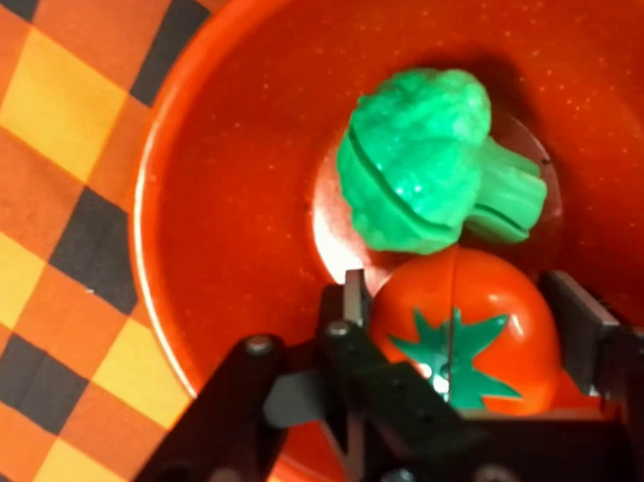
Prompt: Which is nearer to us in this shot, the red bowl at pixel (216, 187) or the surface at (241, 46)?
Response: The surface at (241, 46), I think.

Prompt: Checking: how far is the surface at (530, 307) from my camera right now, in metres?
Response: I'd estimate 0.138 metres.

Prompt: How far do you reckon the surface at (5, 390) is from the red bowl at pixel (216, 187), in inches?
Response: approx 6.9 inches

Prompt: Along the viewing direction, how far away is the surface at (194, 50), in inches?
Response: I'd estimate 5.8 inches.

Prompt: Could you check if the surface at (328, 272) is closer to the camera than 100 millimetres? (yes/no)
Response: no

